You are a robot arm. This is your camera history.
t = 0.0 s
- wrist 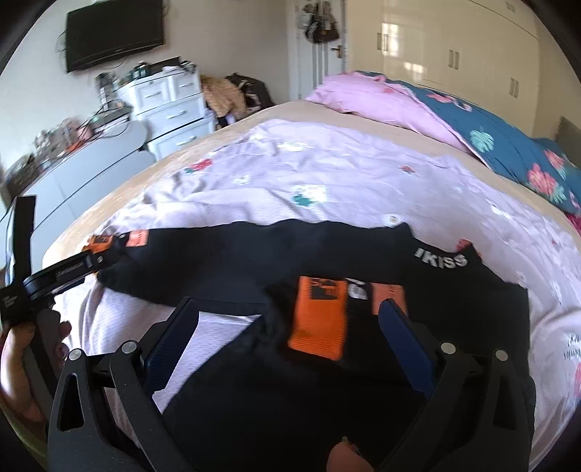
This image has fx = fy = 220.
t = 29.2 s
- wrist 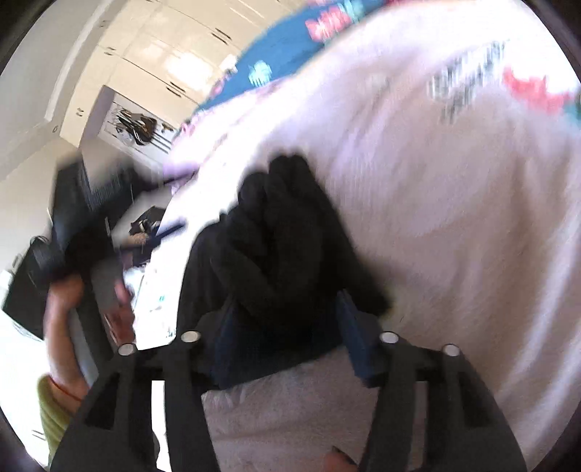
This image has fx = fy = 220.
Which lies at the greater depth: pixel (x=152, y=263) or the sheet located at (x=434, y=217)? pixel (x=152, y=263)
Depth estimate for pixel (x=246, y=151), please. 0.501 meters
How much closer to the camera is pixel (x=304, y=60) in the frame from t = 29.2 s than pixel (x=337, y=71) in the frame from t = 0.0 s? 1.582 meters
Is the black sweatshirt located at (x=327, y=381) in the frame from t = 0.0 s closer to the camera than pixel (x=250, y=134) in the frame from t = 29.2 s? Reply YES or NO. YES
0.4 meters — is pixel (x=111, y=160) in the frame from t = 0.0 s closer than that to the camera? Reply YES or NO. NO
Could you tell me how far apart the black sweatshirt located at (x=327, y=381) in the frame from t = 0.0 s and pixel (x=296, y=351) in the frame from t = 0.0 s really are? 0.042 meters
